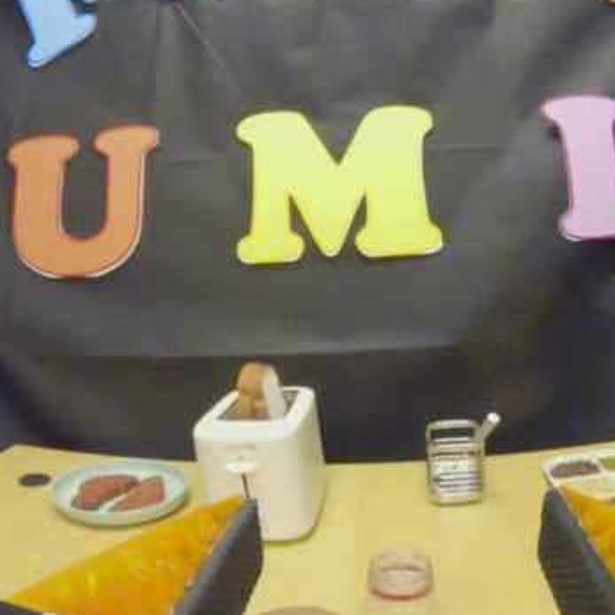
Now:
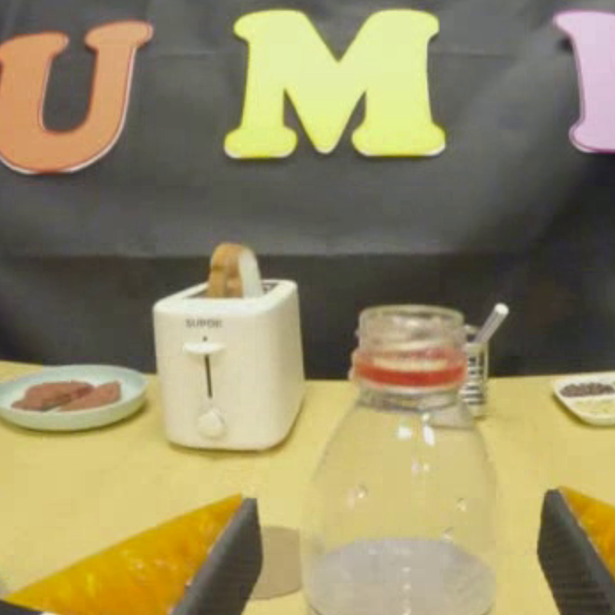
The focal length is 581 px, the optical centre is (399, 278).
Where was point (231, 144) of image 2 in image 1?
[243, 250]
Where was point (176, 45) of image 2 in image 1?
[182, 150]
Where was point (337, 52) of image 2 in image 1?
[336, 154]
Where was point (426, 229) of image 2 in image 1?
[427, 323]
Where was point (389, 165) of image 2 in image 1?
[390, 264]
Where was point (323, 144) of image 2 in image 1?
[329, 248]
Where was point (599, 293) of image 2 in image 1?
[589, 368]
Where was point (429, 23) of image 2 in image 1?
[423, 120]
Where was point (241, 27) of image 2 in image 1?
[244, 130]
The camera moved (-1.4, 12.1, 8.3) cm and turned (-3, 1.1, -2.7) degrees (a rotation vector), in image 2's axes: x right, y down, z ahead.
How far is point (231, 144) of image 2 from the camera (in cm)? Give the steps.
Match in image 1: (243, 250)
Lens distortion: too large to triangulate
Depth by eye ≈ 86.6 cm
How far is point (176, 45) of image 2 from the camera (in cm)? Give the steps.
Match in image 1: (182, 150)
Lens distortion: too large to triangulate
Depth by eye ≈ 86.5 cm
